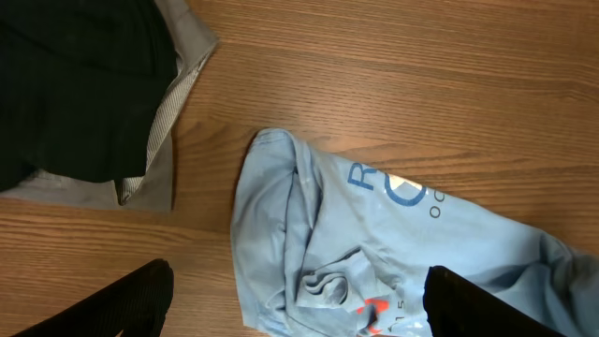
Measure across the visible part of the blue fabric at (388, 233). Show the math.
Real size ≈ 38.5 cm
Opposite edges: (231, 233), (544, 233)
Apparent size = 544 - 231 = 313 px
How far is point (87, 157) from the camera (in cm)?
23.7
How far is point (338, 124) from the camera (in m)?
0.354
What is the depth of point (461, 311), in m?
0.075
